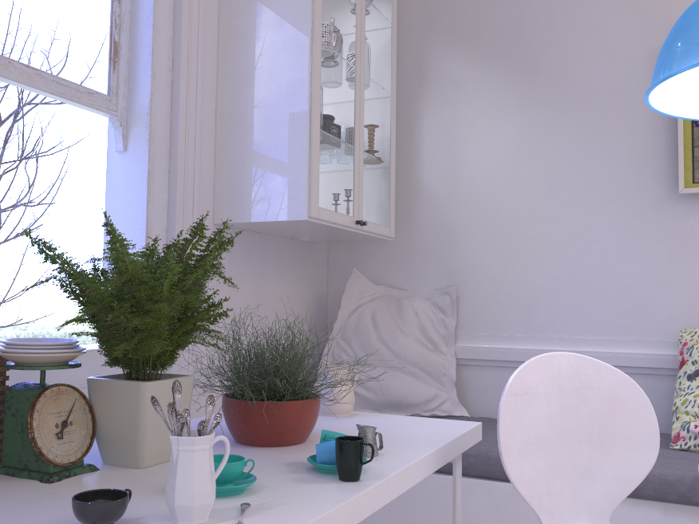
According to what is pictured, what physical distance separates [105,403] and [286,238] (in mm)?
1711

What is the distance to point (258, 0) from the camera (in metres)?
2.55

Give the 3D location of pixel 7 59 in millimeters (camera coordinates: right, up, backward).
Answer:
(-943, 559, -1941)

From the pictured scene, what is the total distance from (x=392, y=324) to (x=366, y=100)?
966mm

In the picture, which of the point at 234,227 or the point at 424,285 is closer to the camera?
the point at 234,227

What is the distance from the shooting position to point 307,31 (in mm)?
2454

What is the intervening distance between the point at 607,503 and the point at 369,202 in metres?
1.56

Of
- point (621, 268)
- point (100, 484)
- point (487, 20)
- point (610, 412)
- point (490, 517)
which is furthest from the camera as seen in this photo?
point (487, 20)

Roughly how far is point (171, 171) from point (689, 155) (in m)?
1.95

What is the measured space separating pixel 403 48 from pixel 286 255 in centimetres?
114

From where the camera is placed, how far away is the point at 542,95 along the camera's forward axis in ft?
9.98

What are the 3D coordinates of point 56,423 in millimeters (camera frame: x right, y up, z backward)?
(-554, -304, -1334)

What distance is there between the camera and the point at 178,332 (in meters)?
1.45

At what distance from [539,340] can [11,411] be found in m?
2.18

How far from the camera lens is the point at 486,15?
10.4ft

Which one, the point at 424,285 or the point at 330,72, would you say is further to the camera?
the point at 424,285

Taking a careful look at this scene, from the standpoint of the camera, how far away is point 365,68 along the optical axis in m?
2.87

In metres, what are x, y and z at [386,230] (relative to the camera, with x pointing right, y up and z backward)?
(0.16, 0.14, -3.05)

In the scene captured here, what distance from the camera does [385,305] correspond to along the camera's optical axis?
3.17 m

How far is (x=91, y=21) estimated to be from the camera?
2236 millimetres

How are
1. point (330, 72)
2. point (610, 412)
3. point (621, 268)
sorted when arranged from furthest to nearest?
1. point (621, 268)
2. point (330, 72)
3. point (610, 412)

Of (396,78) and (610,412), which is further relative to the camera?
(396,78)

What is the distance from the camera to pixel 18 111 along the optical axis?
10.7 feet
